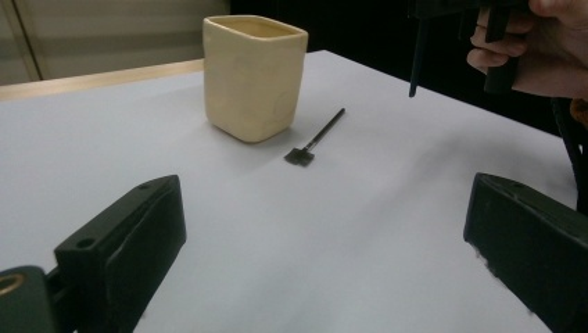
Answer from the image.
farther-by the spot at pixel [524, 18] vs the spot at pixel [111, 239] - 19.0 cm.
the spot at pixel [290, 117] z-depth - 34.4 cm.
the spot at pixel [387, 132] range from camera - 39.8 cm.
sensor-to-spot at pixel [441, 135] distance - 41.8 cm.
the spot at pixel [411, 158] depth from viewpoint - 35.1 cm.
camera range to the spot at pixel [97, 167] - 25.6 cm.
